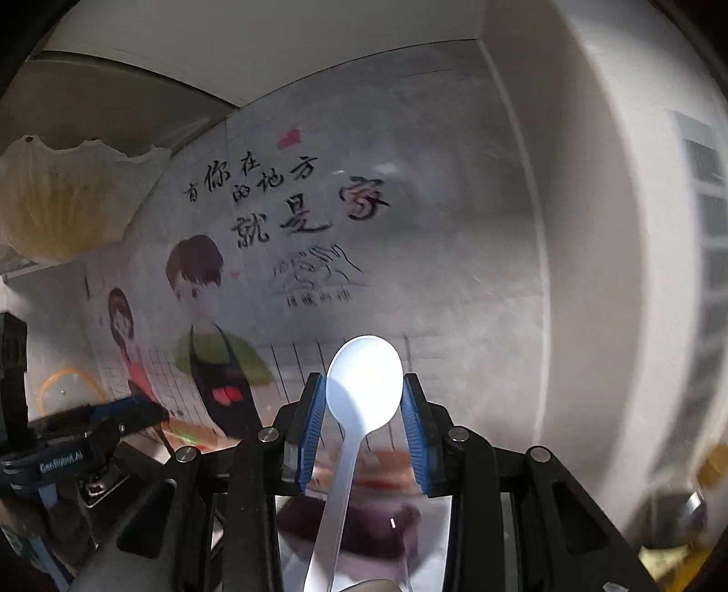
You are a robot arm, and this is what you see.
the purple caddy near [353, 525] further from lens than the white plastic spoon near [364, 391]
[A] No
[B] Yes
[B] Yes
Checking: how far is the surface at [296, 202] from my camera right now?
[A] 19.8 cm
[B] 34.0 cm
[B] 34.0 cm
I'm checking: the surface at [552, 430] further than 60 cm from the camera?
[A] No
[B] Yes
[A] No
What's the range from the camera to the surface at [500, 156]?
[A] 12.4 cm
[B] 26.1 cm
[B] 26.1 cm
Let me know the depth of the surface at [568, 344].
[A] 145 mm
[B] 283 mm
[B] 283 mm
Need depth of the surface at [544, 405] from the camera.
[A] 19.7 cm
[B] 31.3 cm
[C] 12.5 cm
[B] 31.3 cm
